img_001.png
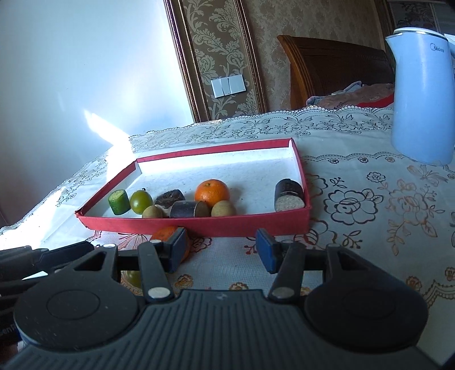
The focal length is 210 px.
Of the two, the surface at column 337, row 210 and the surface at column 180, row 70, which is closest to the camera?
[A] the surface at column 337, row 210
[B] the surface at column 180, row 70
A
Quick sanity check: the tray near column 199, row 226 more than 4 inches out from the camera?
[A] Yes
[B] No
A
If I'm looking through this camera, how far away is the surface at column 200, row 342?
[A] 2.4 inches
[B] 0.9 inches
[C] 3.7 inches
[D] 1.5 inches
D
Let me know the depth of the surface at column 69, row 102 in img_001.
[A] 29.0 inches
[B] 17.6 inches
A
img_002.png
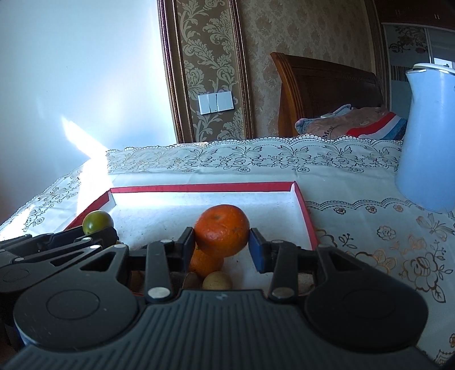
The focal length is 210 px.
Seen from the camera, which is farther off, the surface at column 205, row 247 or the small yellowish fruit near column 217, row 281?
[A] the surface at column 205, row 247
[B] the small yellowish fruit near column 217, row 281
B
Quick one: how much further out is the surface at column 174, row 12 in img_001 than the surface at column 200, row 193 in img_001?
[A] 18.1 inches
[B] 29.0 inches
A
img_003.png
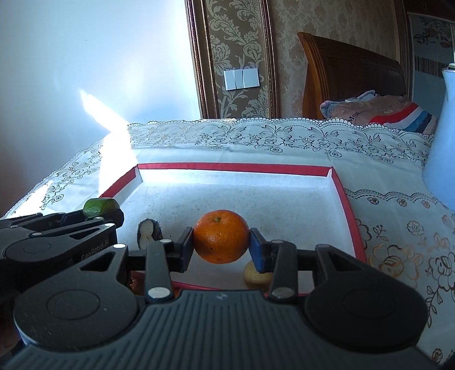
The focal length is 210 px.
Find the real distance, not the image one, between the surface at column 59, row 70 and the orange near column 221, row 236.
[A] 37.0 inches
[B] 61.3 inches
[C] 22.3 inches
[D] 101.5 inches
A
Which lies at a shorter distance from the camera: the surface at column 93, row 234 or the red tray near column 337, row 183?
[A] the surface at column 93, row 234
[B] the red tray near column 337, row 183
A
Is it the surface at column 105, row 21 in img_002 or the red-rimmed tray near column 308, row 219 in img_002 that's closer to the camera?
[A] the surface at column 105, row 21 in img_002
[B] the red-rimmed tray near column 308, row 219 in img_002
B
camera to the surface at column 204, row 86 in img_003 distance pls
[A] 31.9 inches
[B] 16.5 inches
A
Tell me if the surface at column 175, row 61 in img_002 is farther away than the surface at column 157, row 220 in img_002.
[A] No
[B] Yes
B
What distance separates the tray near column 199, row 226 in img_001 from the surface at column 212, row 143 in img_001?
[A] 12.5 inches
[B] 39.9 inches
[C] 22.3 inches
A
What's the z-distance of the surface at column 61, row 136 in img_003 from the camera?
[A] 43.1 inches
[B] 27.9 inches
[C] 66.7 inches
B
